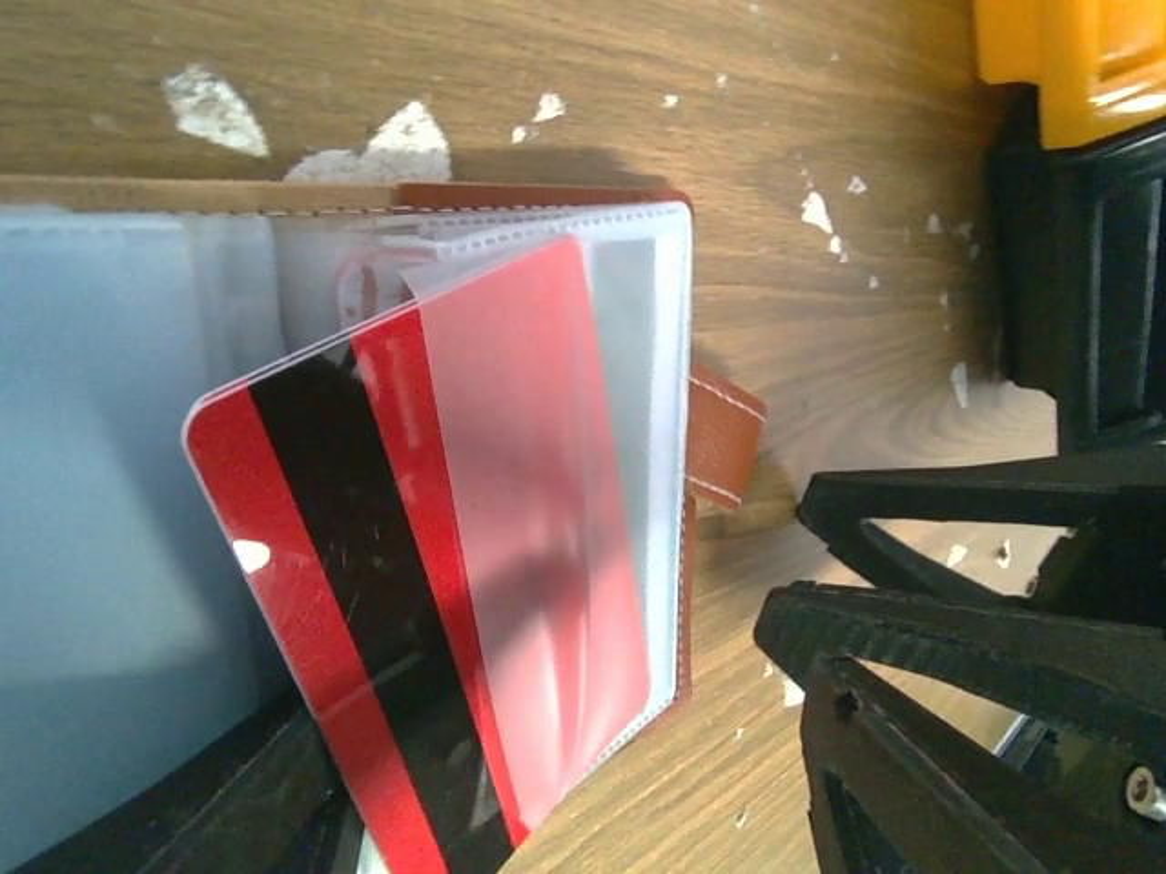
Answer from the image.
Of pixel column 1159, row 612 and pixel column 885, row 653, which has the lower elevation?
Pixel column 885, row 653 is lower.

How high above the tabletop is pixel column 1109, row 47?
Its height is 3.7 cm.

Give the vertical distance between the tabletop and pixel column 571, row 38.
Its height is 0.0 cm.

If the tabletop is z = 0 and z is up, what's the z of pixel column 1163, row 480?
Its height is 6.7 cm.

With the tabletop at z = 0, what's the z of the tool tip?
I'd estimate 2.5 cm.

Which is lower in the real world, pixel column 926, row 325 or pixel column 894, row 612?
It's pixel column 926, row 325.

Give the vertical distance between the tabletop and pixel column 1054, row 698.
It's 6.6 cm up.

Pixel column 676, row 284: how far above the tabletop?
It's 1.5 cm up.

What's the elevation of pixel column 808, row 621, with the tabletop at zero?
Its height is 2.7 cm.

